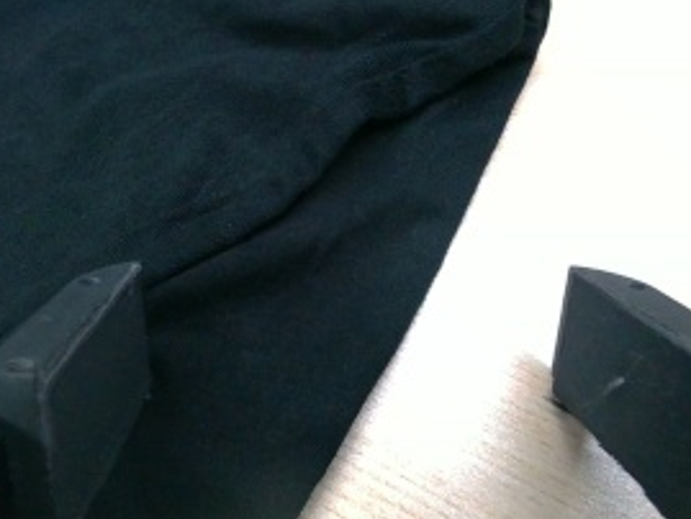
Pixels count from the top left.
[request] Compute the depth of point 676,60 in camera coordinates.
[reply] Approx. 154 millimetres.
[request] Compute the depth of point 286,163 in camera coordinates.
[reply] Approx. 107 millimetres.
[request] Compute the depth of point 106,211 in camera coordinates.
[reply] Approx. 97 millimetres.
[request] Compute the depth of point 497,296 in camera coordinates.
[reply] Approx. 100 millimetres.
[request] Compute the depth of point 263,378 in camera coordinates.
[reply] Approx. 89 millimetres.
